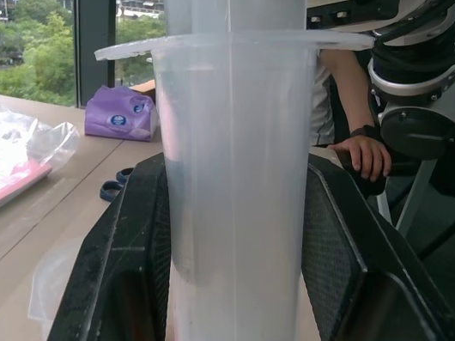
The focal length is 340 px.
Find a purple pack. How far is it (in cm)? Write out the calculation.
Pixel: (118, 113)
Edge pixels: (119, 137), (125, 86)
Span in the image = √((125 - 119)² + (137 - 86)²) = 51 px
Physical span ≈ 8.8 cm
Depth = focal length × physical span / span in the image = 340 × 8.8 / 51 = 58.7 cm
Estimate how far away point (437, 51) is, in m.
0.237
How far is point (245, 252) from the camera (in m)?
0.078
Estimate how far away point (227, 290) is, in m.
0.082
